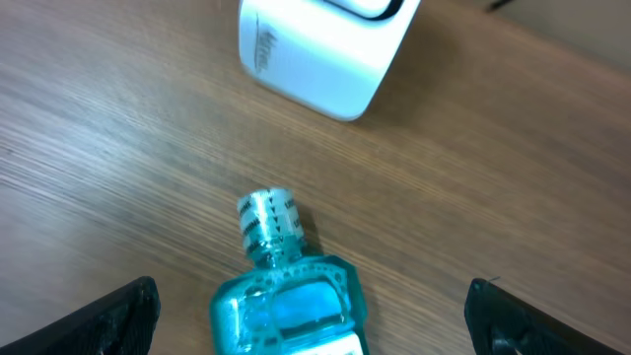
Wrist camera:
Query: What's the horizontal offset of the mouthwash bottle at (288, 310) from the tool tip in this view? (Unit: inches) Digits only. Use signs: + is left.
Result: 0.4
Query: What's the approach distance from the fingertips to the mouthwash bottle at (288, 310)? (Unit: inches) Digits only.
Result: 1.4
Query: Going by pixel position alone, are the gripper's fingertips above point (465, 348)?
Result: yes
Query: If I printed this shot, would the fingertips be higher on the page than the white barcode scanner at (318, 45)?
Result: no
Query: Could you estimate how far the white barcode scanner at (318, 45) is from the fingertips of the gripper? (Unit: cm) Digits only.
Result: 12.9
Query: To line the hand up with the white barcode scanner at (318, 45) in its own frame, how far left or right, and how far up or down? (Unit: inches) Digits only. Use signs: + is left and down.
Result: (-0.1, -2.5)
